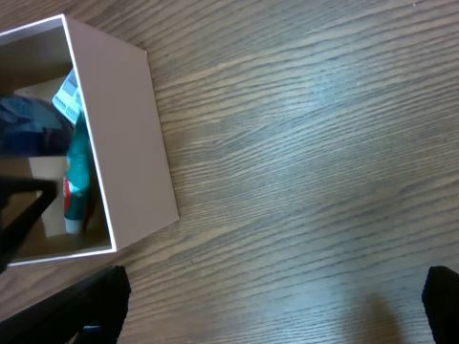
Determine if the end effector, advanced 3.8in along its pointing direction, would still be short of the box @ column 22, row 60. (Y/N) Y
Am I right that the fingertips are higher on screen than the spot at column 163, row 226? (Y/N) N.
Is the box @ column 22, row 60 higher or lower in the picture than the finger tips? The box @ column 22, row 60 is higher in the picture.
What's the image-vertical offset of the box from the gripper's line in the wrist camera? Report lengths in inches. 1.8in up.
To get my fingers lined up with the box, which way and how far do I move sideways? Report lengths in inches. 9.4in left, approximately.
